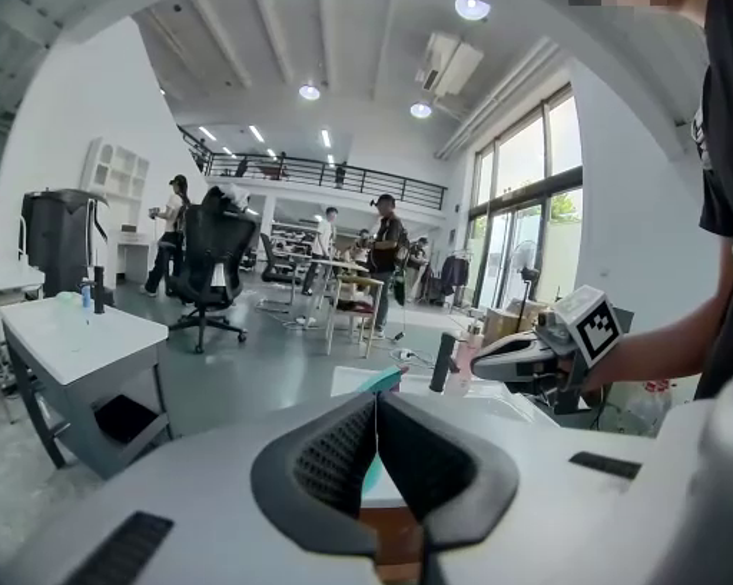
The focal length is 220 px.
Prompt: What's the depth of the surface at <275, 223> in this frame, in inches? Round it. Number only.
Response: 239

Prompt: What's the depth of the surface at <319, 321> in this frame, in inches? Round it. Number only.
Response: 107

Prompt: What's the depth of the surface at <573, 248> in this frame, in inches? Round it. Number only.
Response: 93

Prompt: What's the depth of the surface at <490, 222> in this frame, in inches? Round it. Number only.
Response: 177

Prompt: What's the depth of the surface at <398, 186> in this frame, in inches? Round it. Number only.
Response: 243

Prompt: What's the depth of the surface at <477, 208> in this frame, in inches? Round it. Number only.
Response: 198

